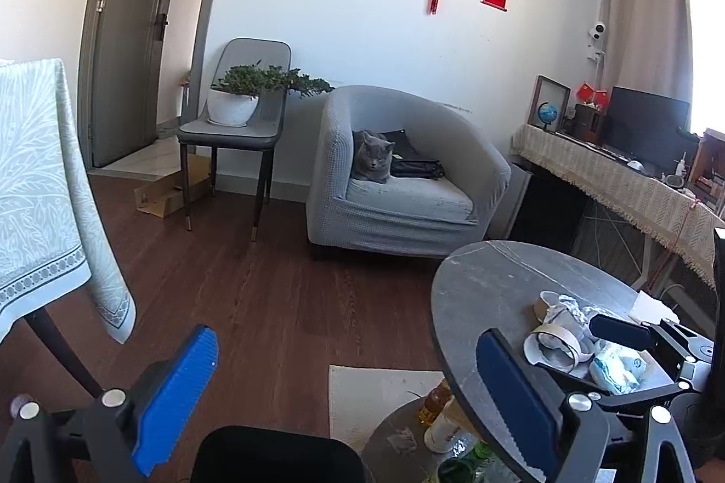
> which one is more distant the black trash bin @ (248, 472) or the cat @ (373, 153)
cat
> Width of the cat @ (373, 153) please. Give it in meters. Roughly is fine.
0.12
